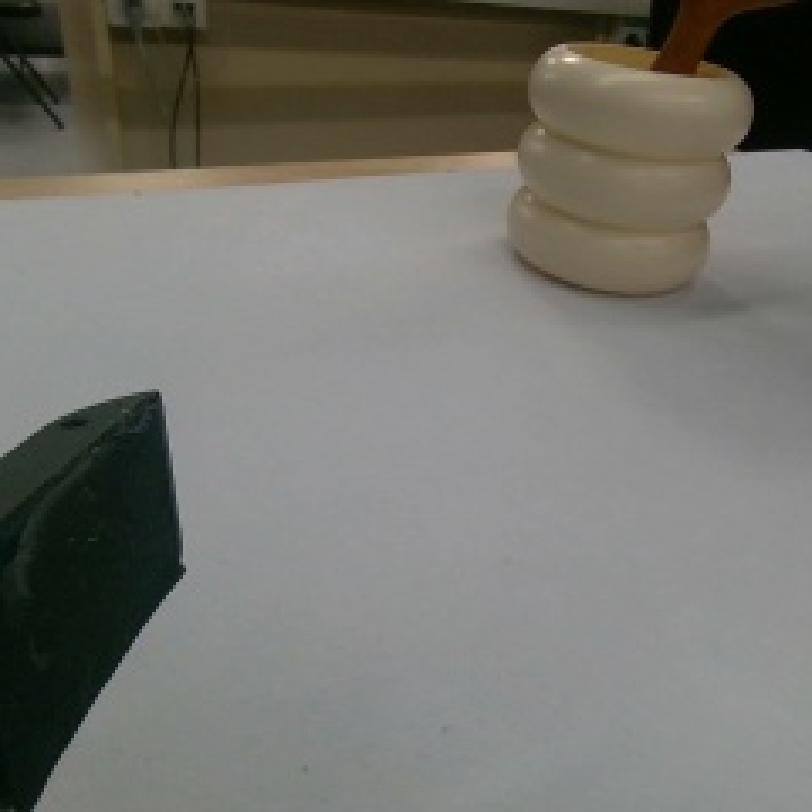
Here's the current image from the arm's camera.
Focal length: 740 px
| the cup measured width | 9.9 centimetres |
